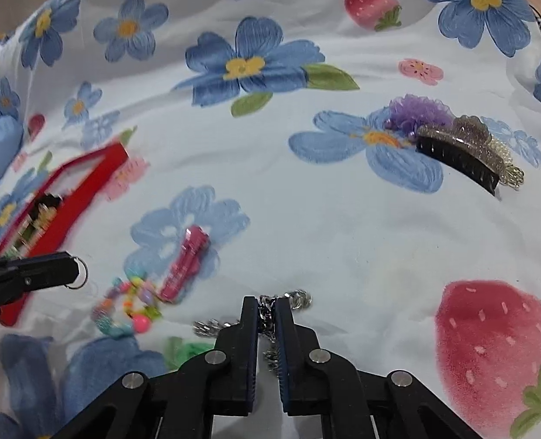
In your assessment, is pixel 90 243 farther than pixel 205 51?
No

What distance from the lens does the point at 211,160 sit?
272mm

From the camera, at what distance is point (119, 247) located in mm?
218

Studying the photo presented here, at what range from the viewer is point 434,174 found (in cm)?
19.0

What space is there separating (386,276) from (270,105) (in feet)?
0.894

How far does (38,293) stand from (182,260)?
0.187m

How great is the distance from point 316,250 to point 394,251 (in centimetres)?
5.2

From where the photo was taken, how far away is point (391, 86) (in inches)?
13.29

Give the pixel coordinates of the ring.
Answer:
(80, 275)

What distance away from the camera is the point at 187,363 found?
72mm

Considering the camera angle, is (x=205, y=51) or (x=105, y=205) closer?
(x=105, y=205)

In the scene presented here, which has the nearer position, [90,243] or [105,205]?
[90,243]

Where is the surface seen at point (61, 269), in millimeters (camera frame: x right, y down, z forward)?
(-136, 31, 134)

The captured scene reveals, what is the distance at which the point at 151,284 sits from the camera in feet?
0.592

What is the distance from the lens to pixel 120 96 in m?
0.484

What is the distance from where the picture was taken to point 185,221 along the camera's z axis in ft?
0.730

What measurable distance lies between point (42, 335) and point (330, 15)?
0.642 meters

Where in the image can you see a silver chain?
(299, 298)

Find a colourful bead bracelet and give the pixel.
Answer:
(127,307)

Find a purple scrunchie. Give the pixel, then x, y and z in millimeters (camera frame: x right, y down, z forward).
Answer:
[419,108], at (155, -117, 232)

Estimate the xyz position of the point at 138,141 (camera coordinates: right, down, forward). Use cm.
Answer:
(-19.9, -12.3, 36.4)
